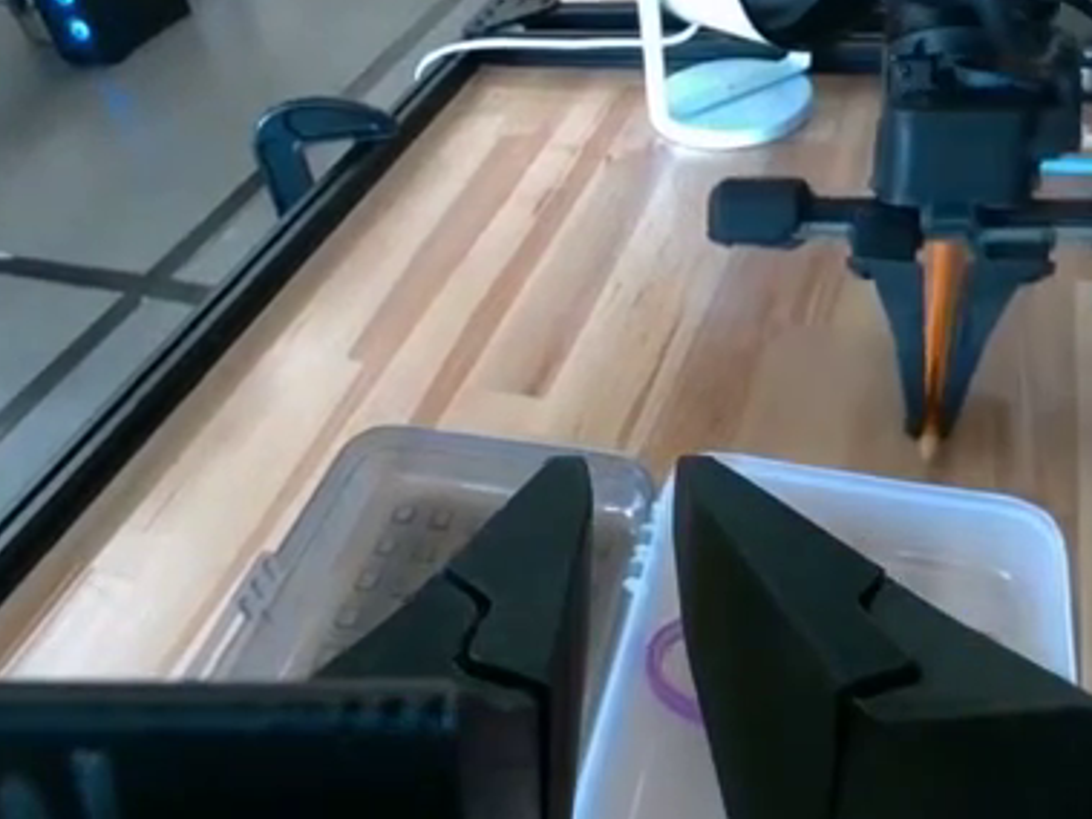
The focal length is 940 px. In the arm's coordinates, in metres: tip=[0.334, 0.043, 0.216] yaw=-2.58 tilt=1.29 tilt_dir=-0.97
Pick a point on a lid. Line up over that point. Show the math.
Lid: at (966, 543)
Spot straight below the gripper: below the image
Offset right in the image: about 0.105 m
Offset up in the image: about 0.142 m
Image right, in the arm's axes = (cos(yaw), sin(yaw)) = (cos(-2.58), sin(-2.58)) = (-0.846, -0.533)
Image up, in the arm's axes = (-sin(yaw), cos(yaw)) = (0.533, -0.846)
Move = offset right * image right + offset up * image up = 0.105 * (-0.846, -0.533) + 0.142 * (0.533, -0.846) = (-0.013, -0.176) m
Goal = tip + move = (0.334, 0.043) + (-0.013, -0.176) = (0.321, -0.133) m
Distance to move = sqrt((-0.013)^2 + (-0.176)^2) = 0.176 m
Already lined up (within 0.02 m)? 0.176 >= 0.02, so no
